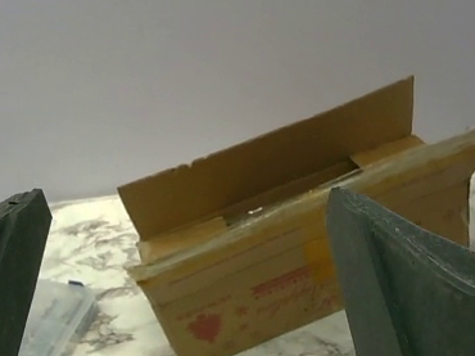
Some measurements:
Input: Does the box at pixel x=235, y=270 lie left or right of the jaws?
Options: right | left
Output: right
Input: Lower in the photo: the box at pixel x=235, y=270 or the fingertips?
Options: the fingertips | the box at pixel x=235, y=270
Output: the box at pixel x=235, y=270
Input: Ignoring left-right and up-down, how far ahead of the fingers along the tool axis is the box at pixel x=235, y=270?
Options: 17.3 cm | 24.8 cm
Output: 17.3 cm
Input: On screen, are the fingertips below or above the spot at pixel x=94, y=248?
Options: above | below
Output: above
